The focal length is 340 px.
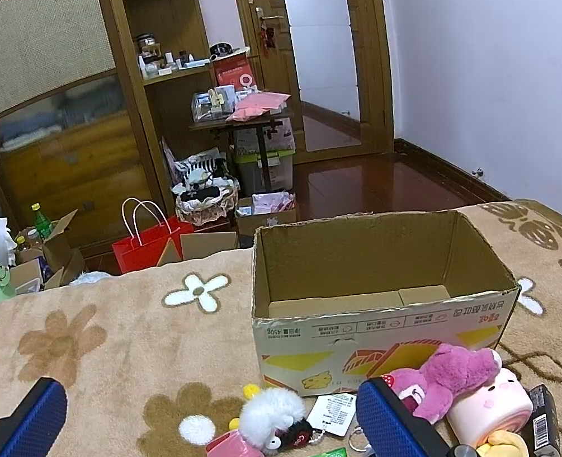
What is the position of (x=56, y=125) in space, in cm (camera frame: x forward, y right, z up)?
(118.5, -90.3, 47.4)

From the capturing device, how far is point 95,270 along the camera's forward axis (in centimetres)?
129.3

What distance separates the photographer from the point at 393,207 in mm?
1635

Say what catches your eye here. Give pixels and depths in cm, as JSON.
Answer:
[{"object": "pink roll-cake plush", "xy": [494, 409], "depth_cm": 21.5}, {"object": "pink bear plush", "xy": [452, 375], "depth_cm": 23.6}, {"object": "white fluffy keychain toy", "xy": [273, 417], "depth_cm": 24.2}, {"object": "open empty cardboard box", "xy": [379, 273], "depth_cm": 40.5}, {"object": "red bag", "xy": [150, 245], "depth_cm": 90.1}]

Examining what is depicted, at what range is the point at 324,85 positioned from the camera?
79.50 inches

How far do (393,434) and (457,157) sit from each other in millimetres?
2010

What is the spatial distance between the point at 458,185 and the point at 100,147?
5.987 feet

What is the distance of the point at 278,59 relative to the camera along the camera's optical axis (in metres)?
1.813

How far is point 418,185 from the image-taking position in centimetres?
186.5

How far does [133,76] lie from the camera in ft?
3.669

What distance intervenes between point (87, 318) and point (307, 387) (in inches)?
12.70

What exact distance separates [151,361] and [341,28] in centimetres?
213.1

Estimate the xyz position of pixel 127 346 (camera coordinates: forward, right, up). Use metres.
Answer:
(0.372, -0.184, -0.142)

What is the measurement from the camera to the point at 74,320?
41.6 centimetres

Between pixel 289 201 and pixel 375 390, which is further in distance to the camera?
pixel 289 201

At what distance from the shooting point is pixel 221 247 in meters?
0.935

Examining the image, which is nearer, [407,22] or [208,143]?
[208,143]

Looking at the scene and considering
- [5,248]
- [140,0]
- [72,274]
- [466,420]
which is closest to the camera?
[466,420]
